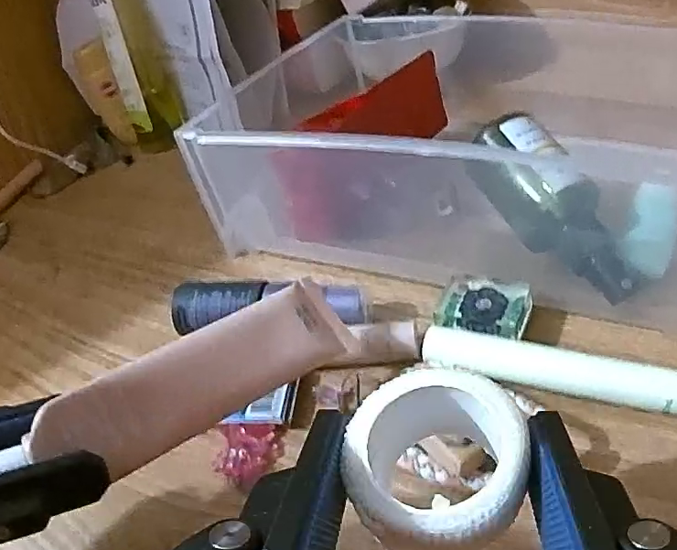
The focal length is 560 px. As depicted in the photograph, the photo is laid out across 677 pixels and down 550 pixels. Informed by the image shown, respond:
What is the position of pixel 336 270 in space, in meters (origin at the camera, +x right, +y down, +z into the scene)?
(-0.001, -0.002, 0.280)

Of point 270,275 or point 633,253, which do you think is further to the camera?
point 270,275

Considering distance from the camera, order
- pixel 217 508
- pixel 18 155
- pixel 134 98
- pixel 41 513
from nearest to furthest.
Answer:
pixel 41 513 → pixel 217 508 → pixel 134 98 → pixel 18 155

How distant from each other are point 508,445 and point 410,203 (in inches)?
5.35

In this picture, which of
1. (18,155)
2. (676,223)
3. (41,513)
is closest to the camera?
(41,513)

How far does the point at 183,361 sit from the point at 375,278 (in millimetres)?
117

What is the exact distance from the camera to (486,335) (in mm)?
206

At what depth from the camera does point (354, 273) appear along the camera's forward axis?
27.4 centimetres

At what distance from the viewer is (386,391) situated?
115 mm

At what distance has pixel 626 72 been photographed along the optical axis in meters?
0.28

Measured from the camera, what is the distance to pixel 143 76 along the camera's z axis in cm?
42.0

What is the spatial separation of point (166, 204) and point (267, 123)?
4.63 inches

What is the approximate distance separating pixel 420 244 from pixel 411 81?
0.13 meters

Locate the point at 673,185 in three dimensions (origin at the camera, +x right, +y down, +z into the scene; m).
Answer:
(0.104, -0.029, 0.154)

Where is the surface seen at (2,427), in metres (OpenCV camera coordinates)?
(-0.111, 0.047, 0.155)

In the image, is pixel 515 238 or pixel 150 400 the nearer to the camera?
pixel 150 400

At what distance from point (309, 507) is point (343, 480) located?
0.02 meters

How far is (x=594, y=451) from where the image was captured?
0.17m

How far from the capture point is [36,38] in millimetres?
461

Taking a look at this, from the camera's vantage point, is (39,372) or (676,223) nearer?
(676,223)

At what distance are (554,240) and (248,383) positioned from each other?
0.12 metres

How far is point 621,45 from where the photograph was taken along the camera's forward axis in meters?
0.27

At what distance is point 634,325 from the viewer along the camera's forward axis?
0.670ft
